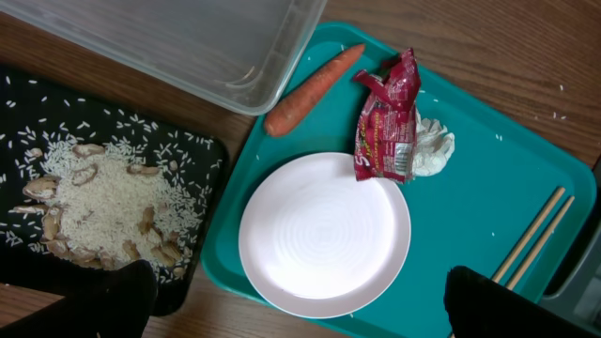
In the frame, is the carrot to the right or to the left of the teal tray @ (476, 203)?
Left

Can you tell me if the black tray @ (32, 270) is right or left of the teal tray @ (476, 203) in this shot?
Left

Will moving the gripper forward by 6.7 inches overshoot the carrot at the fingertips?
Nope

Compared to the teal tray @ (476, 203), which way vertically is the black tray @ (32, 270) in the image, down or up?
Down

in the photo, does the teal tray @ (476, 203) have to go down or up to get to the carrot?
Up

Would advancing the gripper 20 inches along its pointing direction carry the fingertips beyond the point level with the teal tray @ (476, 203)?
Yep

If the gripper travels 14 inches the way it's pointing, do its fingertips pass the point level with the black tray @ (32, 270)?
Yep

